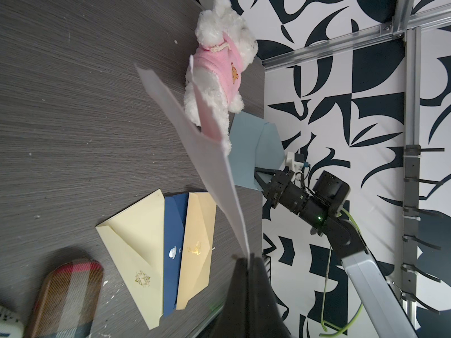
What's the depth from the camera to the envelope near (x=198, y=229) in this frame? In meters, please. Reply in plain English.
From where the picture was taken, the envelope near (x=198, y=229) is about 0.399 metres away.
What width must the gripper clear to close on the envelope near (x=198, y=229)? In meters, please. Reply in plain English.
The estimated width of the envelope near (x=198, y=229) is 0.060 metres.
